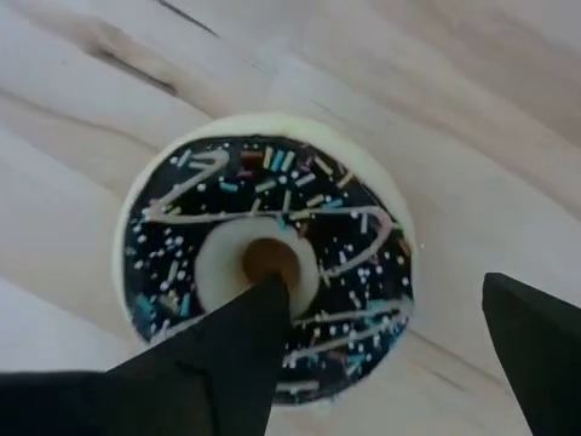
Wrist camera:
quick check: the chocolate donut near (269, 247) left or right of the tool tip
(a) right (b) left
b
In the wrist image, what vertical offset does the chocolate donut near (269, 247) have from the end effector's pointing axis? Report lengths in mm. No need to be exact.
14 millimetres up
